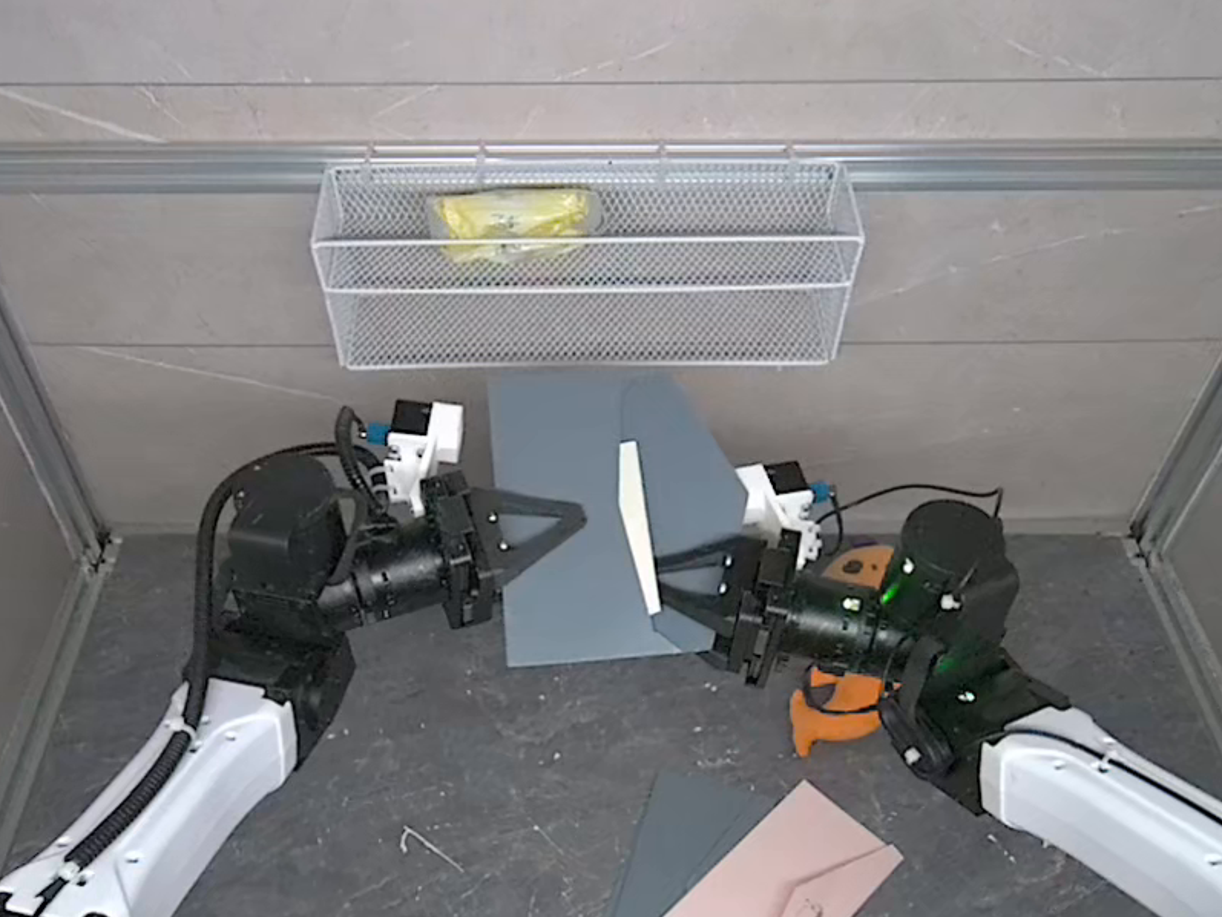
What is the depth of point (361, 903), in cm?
95.6
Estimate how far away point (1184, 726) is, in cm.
107.6
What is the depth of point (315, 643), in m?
0.670
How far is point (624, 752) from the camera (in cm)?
105.4
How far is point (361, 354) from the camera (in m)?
0.972
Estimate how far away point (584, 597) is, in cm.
71.2
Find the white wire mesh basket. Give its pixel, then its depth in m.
(479, 262), 0.910 m
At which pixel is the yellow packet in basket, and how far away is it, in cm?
(482, 224), 85.4 cm
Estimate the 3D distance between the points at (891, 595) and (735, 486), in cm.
14.5
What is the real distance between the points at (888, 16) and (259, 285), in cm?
58.1
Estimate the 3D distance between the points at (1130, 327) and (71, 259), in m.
0.999
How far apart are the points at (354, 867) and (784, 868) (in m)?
0.373
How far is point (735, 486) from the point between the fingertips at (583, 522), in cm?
10.6
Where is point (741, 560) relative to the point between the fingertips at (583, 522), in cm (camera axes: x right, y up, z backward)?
9.8, -2.8, 3.8
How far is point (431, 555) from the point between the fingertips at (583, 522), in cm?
11.0
